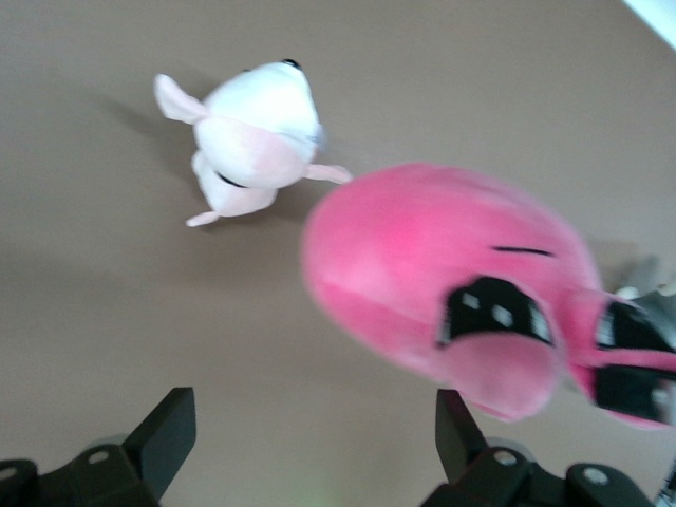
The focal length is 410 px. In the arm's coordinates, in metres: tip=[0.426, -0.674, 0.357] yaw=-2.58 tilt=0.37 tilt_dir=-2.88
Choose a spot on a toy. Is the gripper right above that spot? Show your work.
Toy: pixel (259, 132)
Going straight down, the gripper lands at: (230, 258)
Offset right in the image: about 0.014 m
Offset up in the image: about 0.128 m
Image right, in the arm's axes = (cos(yaw), sin(yaw)) = (cos(-2.58), sin(-2.58)) = (-0.846, -0.533)
Image up, in the arm's axes = (-sin(yaw), cos(yaw)) = (0.533, -0.846)
Move = offset right * image right + offset up * image up = 0.014 * (-0.846, -0.533) + 0.128 * (0.533, -0.846) = (0.056, -0.116) m
New position = tip + move = (0.426, -0.674) + (0.056, -0.116) = (0.482, -0.790) m
Length of the move = sqrt(0.056^2 + (-0.116)^2) = 0.129 m
Lined up (within 0.02 m)? 0.129 >= 0.02, so no
